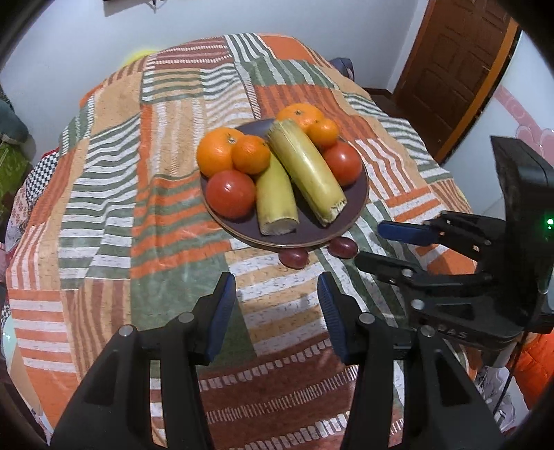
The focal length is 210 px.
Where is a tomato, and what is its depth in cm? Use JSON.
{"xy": [229, 191], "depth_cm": 18.0}
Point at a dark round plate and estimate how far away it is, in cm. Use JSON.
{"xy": [310, 233], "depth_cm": 20.0}
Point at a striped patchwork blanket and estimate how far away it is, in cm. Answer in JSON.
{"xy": [120, 242], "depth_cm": 18.4}
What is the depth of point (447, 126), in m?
1.250
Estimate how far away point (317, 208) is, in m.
0.190
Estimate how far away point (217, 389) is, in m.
0.127
